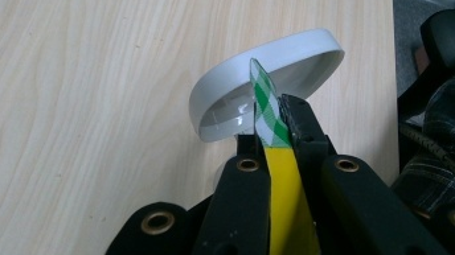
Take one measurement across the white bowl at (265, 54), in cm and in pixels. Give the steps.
Real size ~ 7.1 cm
Opposite edges: (193, 125), (332, 36)
Size in the image = sqrt((332 - 193)**2 + (125 - 36)**2) = 165 px
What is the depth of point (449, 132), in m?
0.252
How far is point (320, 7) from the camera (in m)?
0.353
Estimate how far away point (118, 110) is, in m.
0.265
